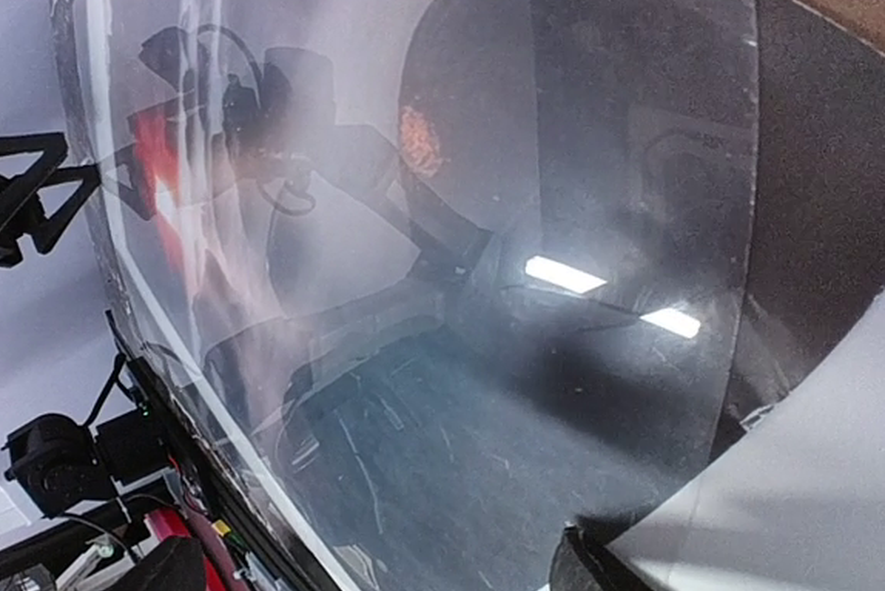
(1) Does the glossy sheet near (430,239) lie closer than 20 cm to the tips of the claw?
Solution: Yes
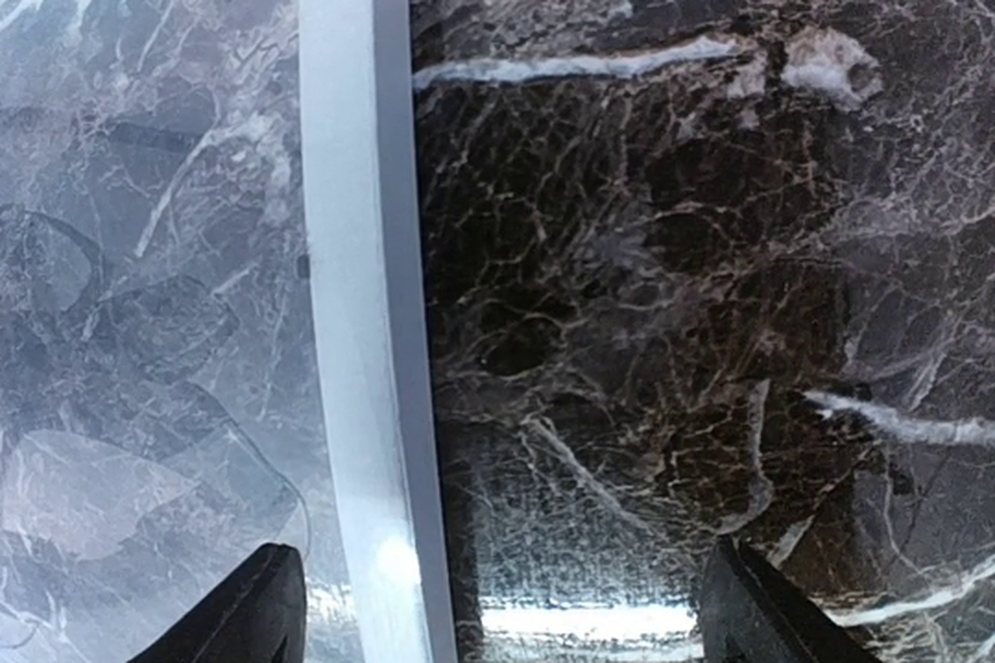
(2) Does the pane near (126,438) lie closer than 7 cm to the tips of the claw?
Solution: No
